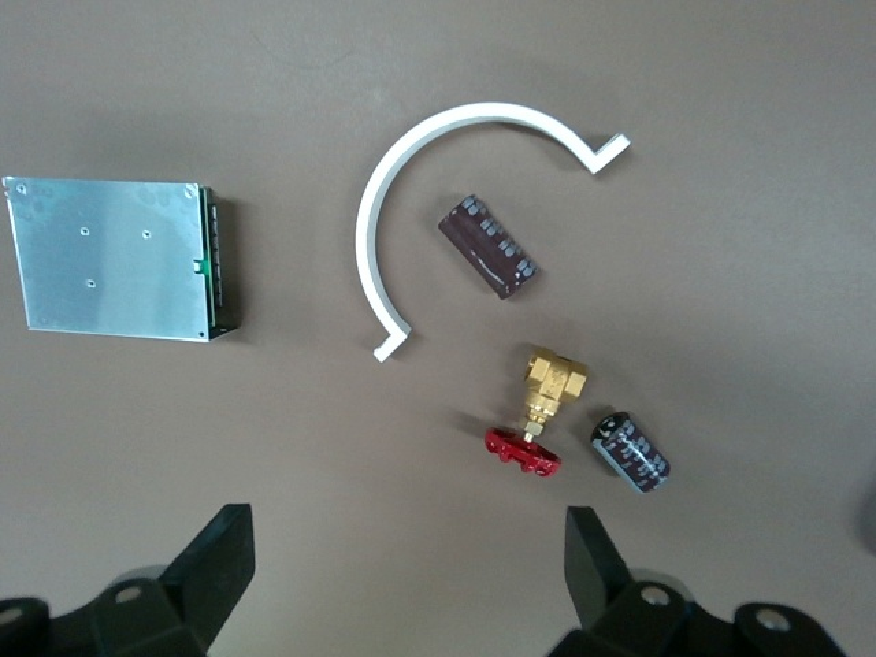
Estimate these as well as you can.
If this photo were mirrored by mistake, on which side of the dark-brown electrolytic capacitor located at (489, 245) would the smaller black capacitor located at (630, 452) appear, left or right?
left
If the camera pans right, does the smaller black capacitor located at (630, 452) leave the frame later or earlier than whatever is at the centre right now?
later
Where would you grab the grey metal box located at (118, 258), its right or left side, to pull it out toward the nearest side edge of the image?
left
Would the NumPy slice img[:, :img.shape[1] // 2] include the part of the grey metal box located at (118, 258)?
yes
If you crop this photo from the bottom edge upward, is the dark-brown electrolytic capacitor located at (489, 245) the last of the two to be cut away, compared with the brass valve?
yes
